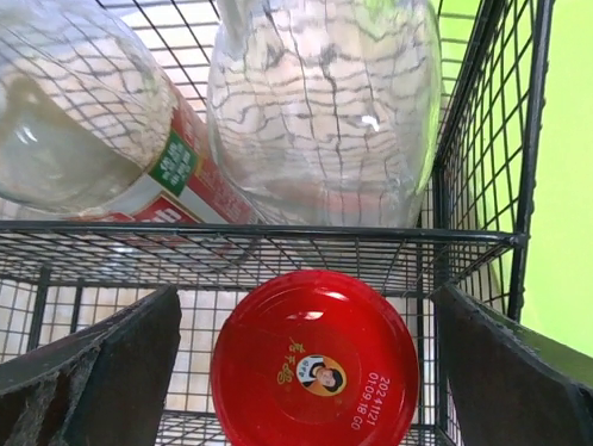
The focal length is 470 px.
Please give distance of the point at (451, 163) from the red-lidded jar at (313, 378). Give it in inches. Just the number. 6.3
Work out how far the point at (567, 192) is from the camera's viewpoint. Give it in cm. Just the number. 30.7
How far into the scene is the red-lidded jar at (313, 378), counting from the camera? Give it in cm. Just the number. 14.1
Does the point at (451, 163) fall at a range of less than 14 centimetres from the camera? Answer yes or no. no
